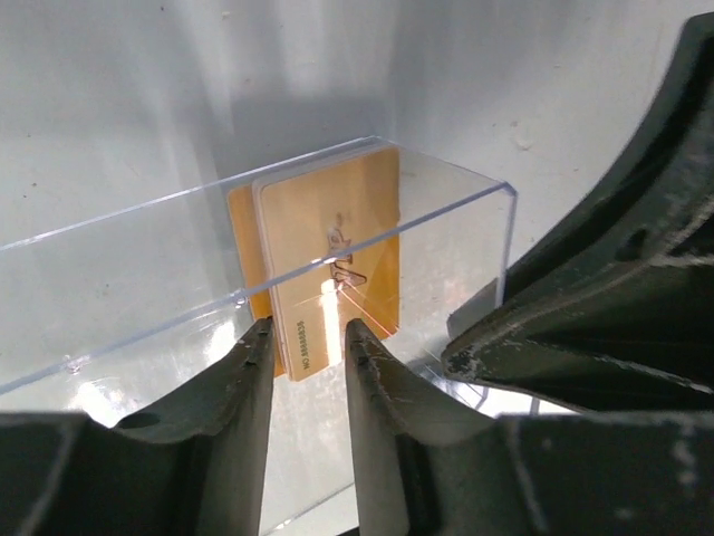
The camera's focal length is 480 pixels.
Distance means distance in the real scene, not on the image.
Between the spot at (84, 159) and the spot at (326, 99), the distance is 8 centimeters.
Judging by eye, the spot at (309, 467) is 27 centimeters from the camera.
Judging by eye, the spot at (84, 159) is 14 centimeters from the camera.
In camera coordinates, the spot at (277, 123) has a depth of 16 centimeters.
